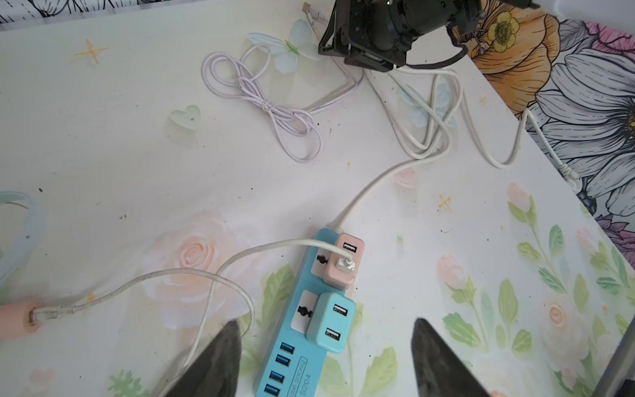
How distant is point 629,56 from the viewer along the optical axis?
375mm

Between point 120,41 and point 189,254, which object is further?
point 120,41

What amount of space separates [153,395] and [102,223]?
0.512ft

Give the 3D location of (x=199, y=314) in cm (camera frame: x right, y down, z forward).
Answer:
(-11.3, 10.5, 27.9)

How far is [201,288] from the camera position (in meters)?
0.286

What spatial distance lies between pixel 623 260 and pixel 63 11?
0.901 metres

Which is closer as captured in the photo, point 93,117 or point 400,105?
point 93,117

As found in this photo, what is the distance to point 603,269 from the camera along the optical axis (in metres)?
0.420

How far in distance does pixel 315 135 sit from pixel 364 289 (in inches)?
7.72

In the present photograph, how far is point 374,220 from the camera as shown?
13.93 inches

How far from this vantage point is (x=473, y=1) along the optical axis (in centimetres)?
23.7

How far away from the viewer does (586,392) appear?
1.136 ft

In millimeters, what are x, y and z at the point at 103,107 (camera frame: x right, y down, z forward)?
(-244, -98, 319)

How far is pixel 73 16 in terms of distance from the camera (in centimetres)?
36.2

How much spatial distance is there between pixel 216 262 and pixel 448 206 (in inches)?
12.29

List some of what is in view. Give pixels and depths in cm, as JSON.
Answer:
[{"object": "power strip", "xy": [305, 385], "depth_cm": 25.5}]

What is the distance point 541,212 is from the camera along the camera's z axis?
42.7 centimetres

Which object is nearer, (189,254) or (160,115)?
(189,254)
